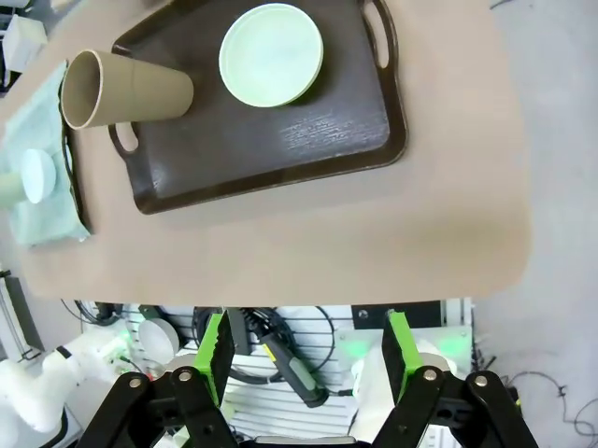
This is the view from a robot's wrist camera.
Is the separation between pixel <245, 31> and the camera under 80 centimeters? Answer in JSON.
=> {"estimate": true}
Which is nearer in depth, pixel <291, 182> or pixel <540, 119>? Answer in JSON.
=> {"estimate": "pixel <291, 182>"}
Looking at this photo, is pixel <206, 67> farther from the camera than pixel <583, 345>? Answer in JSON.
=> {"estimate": false}
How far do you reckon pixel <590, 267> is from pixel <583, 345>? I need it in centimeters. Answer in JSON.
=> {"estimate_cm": 37.7}
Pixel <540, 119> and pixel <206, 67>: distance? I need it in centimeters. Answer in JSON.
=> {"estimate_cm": 115.4}
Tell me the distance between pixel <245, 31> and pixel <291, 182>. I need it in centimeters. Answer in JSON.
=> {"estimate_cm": 17.9}
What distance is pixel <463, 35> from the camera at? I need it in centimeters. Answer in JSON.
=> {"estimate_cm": 28.8}
